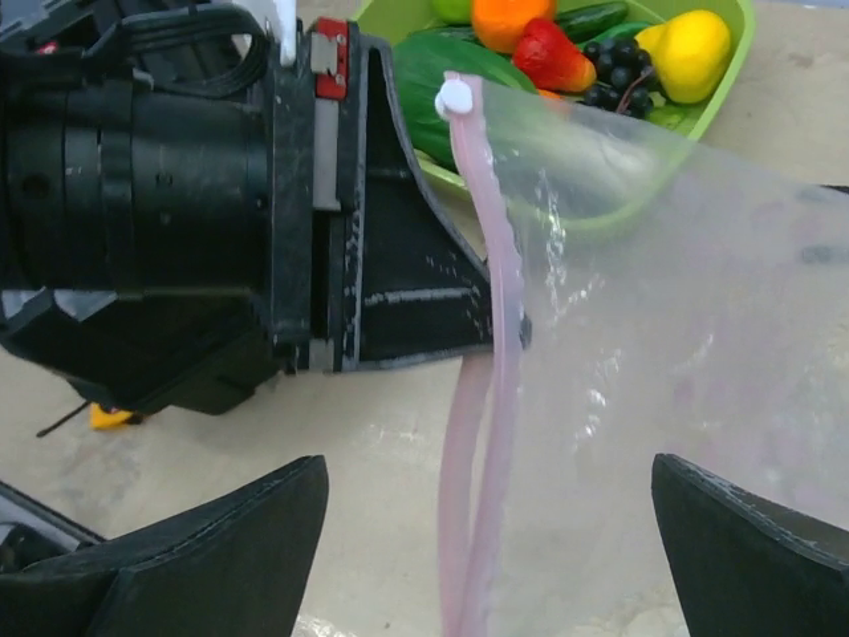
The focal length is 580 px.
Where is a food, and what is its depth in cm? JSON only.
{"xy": [549, 59], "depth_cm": 49.8}
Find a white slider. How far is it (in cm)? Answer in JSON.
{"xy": [455, 96], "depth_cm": 24.1}
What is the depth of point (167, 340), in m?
0.402
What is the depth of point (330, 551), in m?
0.463
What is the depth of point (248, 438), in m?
0.514
